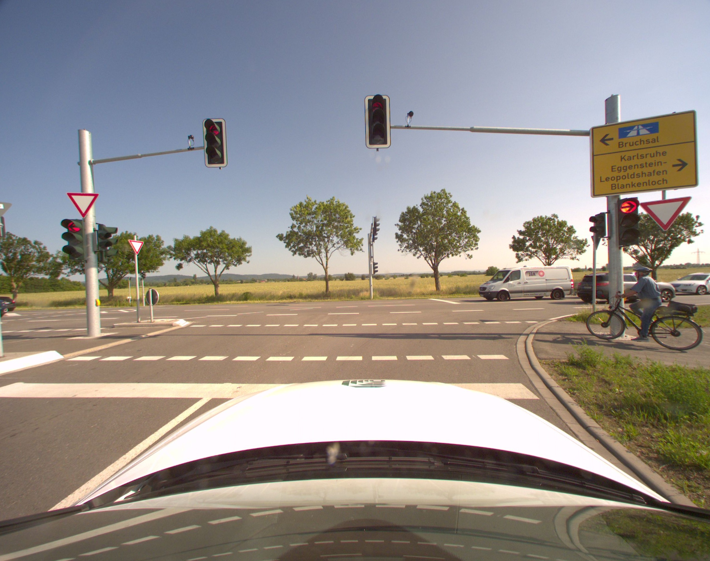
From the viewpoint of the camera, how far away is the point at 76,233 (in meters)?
7.65

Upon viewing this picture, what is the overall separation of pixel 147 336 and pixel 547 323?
1229 cm

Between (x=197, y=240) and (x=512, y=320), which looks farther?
(x=197, y=240)

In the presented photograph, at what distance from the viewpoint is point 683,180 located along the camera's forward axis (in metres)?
6.24

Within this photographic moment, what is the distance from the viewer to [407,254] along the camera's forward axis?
34.1m

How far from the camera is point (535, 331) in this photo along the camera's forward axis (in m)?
7.35

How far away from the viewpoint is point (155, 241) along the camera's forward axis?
37.4 metres

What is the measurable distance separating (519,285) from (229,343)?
17764 millimetres

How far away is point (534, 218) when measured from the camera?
114 feet

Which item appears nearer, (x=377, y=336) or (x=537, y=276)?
(x=377, y=336)

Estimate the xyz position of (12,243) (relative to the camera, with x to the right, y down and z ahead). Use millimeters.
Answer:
(-45971, -4644, 35169)

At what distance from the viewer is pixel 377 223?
19017 millimetres

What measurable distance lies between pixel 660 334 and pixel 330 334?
7.79 m

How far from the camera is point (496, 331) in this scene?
24.8 ft

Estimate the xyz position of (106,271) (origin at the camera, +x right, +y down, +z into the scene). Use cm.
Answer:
(-3327, -104, 3491)

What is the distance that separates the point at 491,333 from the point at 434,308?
7.28 m

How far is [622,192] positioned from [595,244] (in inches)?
126

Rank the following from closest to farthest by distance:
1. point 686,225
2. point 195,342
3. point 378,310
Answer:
point 195,342 < point 378,310 < point 686,225

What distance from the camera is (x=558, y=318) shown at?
373 inches

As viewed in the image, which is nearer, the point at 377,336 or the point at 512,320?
the point at 377,336

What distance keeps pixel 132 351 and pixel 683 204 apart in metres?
13.2

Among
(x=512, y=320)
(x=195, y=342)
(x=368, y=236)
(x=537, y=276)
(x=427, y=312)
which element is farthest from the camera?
(x=368, y=236)

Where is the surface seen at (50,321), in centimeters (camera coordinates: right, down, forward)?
(-1551, 208, 1330)
